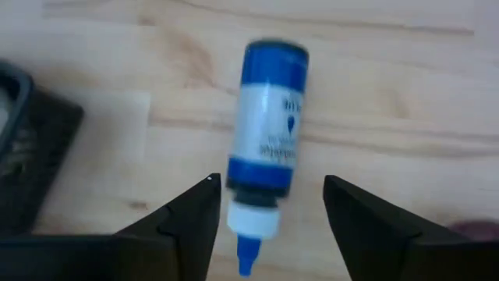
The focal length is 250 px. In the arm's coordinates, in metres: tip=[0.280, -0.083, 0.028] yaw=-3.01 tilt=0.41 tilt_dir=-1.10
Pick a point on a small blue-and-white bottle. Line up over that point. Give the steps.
Small blue-and-white bottle: at (267, 133)
Spot straight below the gripper: (274, 185)
Error right in the picture: about -0.002 m
Error up in the picture: about 0.022 m
Picture right, in the arm's axes = (cos(yaw), sin(yaw)) = (cos(-3.01), sin(-3.01)) = (-0.991, -0.131)
Picture up, in the arm's axes = (-sin(yaw), cos(yaw)) = (0.131, -0.991)
Move = error right * picture right + error up * picture up = -0.002 * (-0.991, -0.131) + 0.022 * (0.131, -0.991) = (0.005, -0.022) m
Target = tip + move = (0.280, -0.083) + (0.005, -0.022) = (0.285, -0.105) m
Length of the move = sqrt(0.005^2 + (-0.022)^2) = 0.023 m
Lined up already (within 0.02 m)? 0.023 >= 0.02, so no
